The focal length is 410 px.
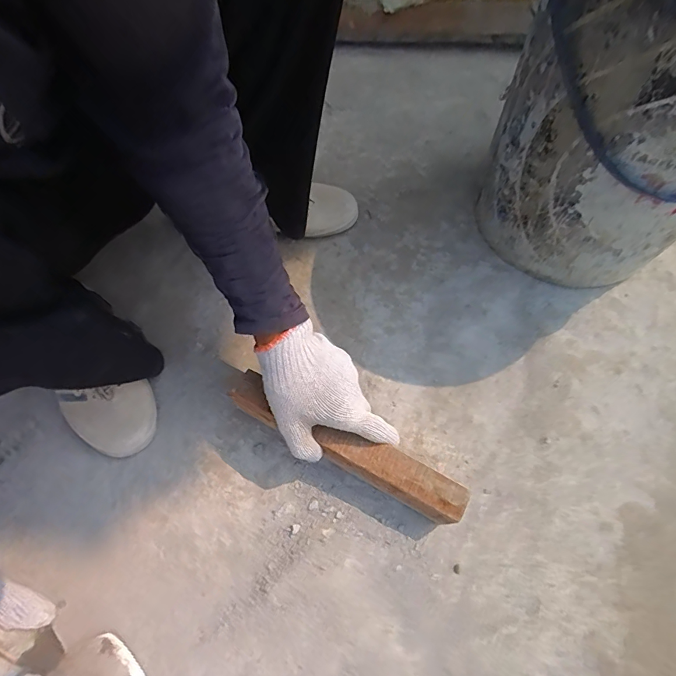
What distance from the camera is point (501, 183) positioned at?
1.716 feet

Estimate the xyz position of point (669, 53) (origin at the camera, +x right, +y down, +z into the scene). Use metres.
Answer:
(0.245, -0.210, 0.305)

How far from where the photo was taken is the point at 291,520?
0.45 m

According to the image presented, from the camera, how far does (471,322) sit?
0.55 metres

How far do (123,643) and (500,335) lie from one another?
1.754 feet

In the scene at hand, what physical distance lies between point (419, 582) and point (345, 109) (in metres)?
0.74

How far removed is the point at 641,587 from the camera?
42.1 cm

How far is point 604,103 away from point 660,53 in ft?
0.17

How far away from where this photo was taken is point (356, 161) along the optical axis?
0.68m

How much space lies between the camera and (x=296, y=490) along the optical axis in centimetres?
46.6

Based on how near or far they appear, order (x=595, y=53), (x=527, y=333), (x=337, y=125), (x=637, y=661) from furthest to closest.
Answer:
(x=337, y=125), (x=527, y=333), (x=637, y=661), (x=595, y=53)

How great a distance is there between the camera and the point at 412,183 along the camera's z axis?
2.170 ft

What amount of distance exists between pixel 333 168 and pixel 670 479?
2.011 ft

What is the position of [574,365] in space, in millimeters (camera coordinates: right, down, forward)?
(298, 35, 521)

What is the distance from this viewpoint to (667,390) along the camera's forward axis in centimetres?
50.8

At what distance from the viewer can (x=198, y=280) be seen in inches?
23.12

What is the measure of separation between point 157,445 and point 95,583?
146 mm

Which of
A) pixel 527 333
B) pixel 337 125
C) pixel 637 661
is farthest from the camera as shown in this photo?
pixel 337 125

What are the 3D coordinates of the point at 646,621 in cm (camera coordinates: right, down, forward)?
(30.5, 28.0, 40.9)

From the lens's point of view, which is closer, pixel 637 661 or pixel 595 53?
pixel 595 53

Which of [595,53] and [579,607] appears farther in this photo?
[579,607]

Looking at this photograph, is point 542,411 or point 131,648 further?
point 542,411

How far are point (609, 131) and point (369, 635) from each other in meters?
0.53
